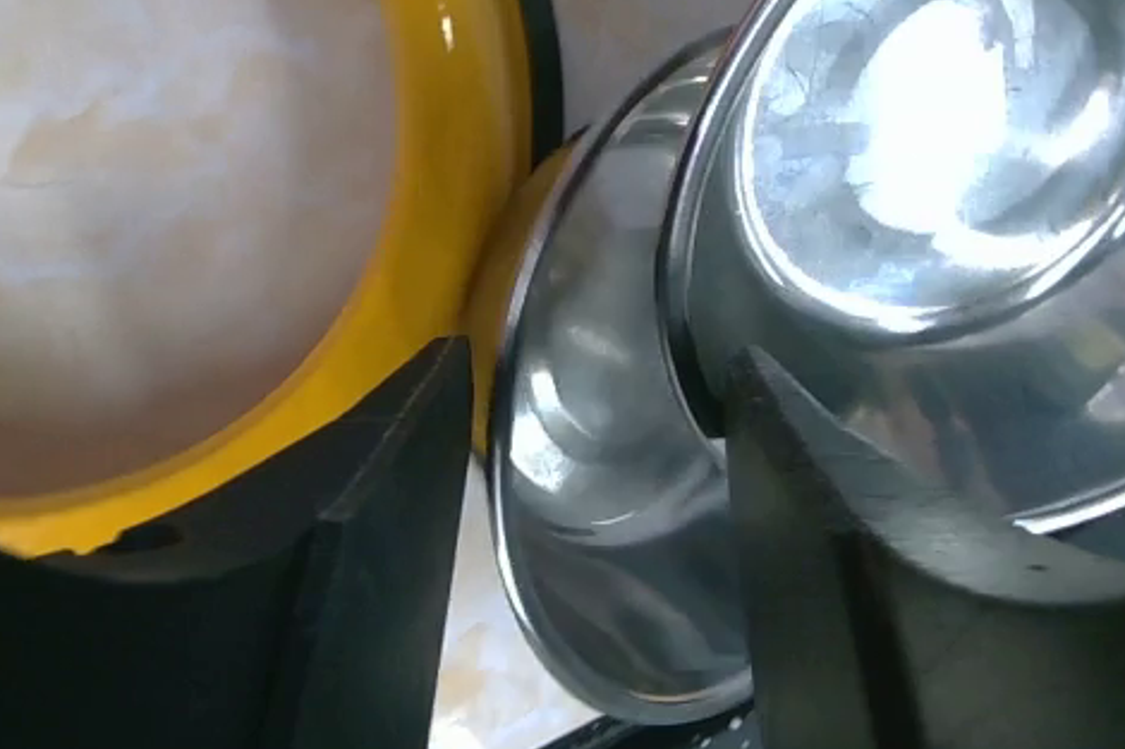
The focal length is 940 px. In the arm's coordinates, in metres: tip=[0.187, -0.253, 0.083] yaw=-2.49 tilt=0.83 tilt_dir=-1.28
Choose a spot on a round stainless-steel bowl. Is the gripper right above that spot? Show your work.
Round stainless-steel bowl: pixel (1059, 302)
Spot straight below the gripper: (573, 360)
Offset right in the image ≈ 0.098 m
Offset up in the image ≈ 0.005 m
Image right, in the arm's axes = (cos(yaw), sin(yaw)) = (cos(-2.49), sin(-2.49)) = (-0.795, -0.606)
Image up, in the arm's axes = (-sin(yaw), cos(yaw)) = (0.606, -0.795)
Move = offset right × image right + offset up × image up = 0.098 × (-0.795, -0.606) + 0.005 × (0.606, -0.795) = (-0.075, -0.063) m
Target = tip + move = (0.187, -0.253) + (-0.075, -0.063) = (0.112, -0.316) m
Distance to move = √((-0.075)² + (-0.063)²) = 0.098 m
Lined up (within 0.02 m)? 0.098 ≥ 0.02, so no
